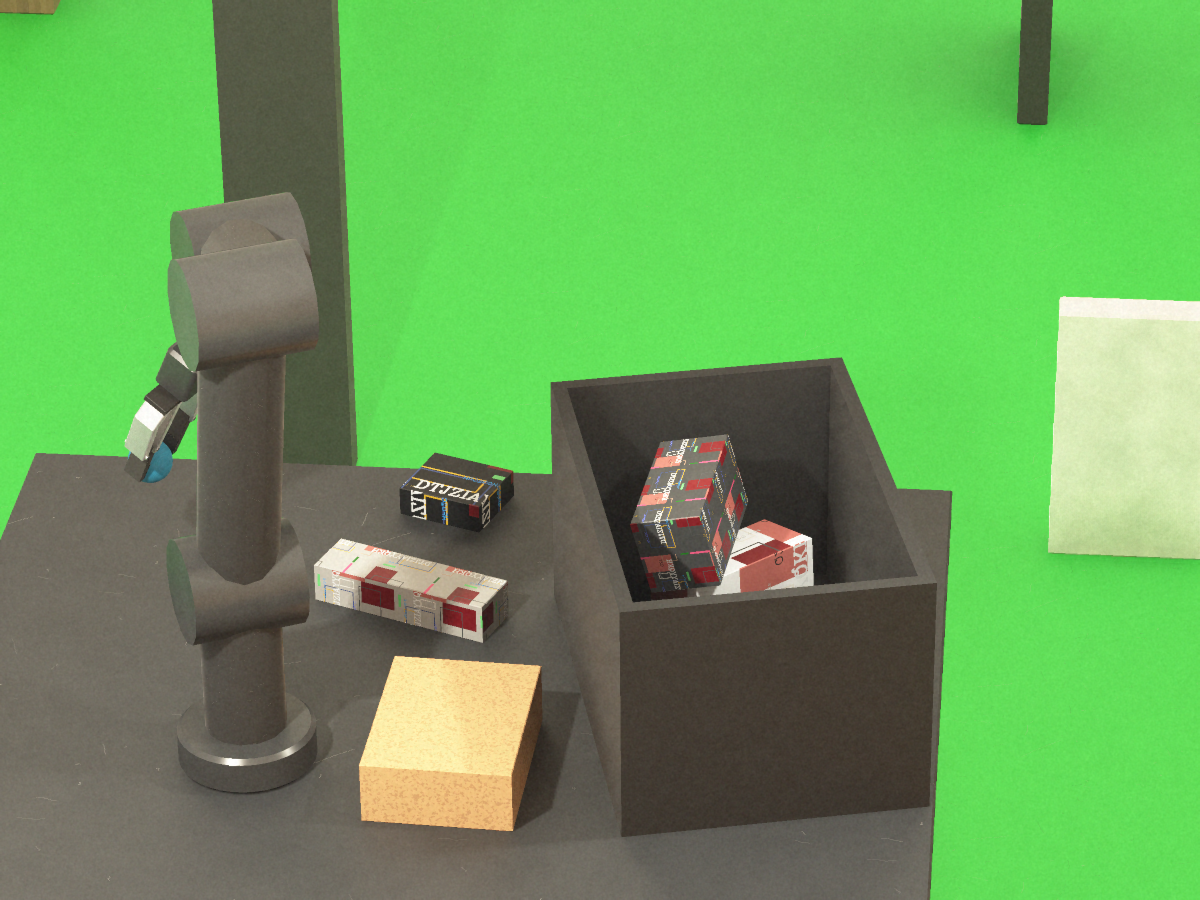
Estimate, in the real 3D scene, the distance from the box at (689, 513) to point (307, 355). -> Around 1.83m.
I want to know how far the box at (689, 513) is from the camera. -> 3.72m, roughly.
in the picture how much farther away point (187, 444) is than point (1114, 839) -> 0.77m behind.
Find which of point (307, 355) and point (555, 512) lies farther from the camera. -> Point (307, 355) is farther.
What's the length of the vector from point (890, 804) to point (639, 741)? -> Best guess: 0.23m.
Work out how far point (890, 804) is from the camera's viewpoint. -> 3.67m from the camera.
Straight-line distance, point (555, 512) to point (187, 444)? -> The distance is about 1.82m.
